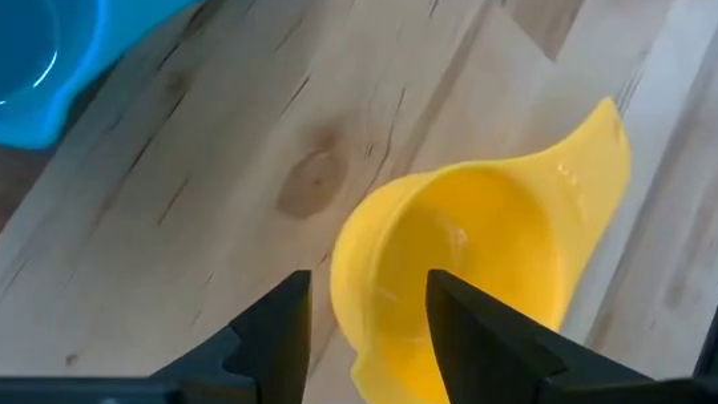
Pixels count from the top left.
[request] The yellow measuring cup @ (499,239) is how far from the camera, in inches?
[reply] 5.7 inches
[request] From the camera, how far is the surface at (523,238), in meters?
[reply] 0.140 meters
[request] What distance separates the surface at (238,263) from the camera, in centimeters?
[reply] 13.0 centimeters
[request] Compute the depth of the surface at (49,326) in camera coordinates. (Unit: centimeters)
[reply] 10.7 centimeters
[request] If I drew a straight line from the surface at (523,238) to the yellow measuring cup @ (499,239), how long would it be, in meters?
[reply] 0.008 meters
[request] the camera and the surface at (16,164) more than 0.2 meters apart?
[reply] no
